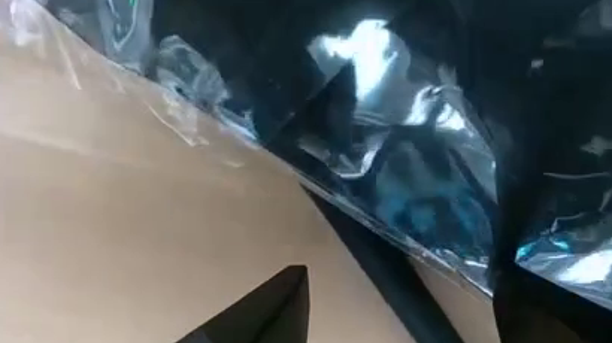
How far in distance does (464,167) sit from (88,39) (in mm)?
80

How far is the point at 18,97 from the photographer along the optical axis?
106 millimetres

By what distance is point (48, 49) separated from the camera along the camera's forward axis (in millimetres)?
104

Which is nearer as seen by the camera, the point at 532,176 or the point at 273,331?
the point at 273,331

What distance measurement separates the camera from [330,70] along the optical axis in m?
0.098

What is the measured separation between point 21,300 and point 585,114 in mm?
132

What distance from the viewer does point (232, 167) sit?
0.109 m

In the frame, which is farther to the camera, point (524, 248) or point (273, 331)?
point (524, 248)

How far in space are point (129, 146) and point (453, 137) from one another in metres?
0.068

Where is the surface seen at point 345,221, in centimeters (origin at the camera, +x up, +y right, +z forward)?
(-1.2, 0.9, 11.0)

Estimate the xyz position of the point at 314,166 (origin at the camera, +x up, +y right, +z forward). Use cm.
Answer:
(0.1, 0.2, 10.2)

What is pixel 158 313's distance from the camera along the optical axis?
0.118 meters

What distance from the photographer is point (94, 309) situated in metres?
0.118

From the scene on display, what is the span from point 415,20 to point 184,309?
8.4 cm

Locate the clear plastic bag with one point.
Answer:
[485, 158]

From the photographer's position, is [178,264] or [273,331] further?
[178,264]

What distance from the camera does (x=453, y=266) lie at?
4.10 inches

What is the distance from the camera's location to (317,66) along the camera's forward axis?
0.098 m
